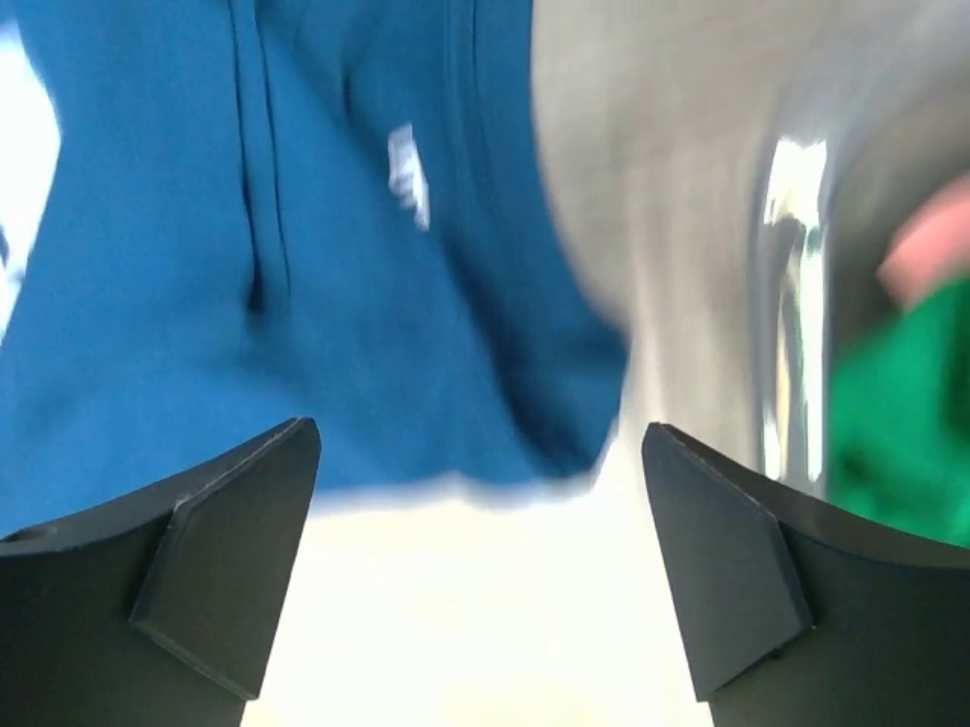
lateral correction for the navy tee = 6.6 cm to the left
